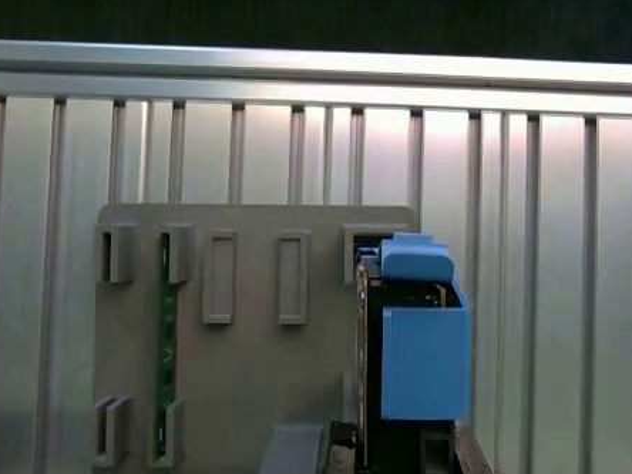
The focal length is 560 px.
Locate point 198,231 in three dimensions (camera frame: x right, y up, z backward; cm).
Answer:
(-7.4, 0.4, -36.5)

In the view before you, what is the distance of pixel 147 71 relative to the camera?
1.254 feet

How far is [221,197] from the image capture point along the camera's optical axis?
0.377 meters

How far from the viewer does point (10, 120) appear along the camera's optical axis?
1.263ft

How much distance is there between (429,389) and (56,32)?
1315 millimetres

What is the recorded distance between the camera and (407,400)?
121 millimetres

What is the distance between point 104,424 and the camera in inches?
14.16

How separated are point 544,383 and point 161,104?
0.316m

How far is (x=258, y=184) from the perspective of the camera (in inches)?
14.81

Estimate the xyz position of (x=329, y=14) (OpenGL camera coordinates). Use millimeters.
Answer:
(29, 472, -1175)

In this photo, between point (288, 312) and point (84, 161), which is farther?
point (84, 161)

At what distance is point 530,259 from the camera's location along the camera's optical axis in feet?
1.205

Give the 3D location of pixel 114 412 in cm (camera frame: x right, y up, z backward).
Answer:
(-12.0, -10.5, -35.6)

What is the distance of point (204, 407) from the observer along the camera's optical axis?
0.370 m

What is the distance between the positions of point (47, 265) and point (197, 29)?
3.056 feet

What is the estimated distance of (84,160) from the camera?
15.07 inches

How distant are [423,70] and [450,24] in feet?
2.907

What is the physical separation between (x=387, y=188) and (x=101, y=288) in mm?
195

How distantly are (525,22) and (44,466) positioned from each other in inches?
45.48
